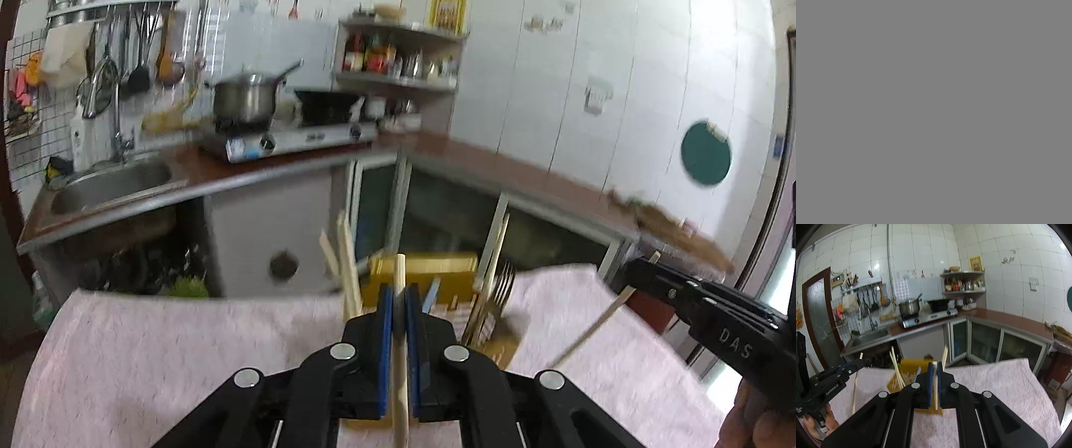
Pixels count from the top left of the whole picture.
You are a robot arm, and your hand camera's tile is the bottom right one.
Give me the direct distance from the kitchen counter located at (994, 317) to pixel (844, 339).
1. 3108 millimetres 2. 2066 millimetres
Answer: 2
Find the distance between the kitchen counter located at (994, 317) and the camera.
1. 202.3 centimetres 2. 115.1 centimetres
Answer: 2
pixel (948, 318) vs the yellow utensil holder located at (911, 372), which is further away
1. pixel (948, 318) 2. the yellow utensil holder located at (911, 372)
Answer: 1
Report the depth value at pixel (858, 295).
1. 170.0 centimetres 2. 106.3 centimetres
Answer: 2
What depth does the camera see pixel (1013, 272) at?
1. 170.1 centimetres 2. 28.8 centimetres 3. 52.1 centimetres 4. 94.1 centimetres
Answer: 4
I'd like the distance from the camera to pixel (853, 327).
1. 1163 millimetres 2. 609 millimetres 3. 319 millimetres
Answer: 1
